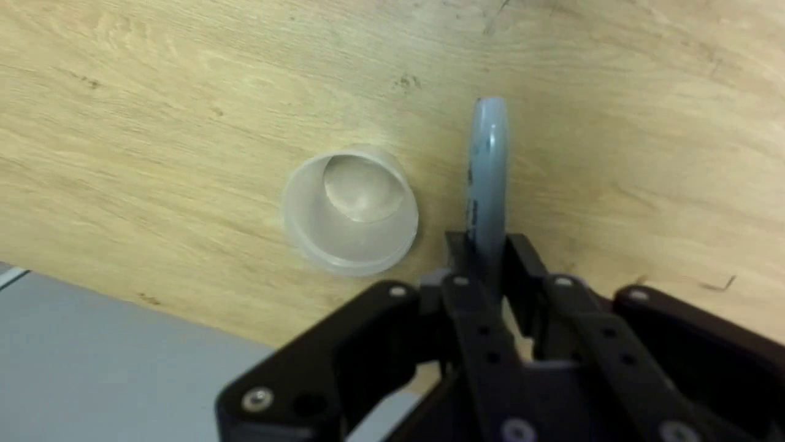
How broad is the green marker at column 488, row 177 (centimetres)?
1.3 centimetres

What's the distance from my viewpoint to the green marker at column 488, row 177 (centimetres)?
15.4 centimetres

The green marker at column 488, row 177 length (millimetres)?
59 millimetres

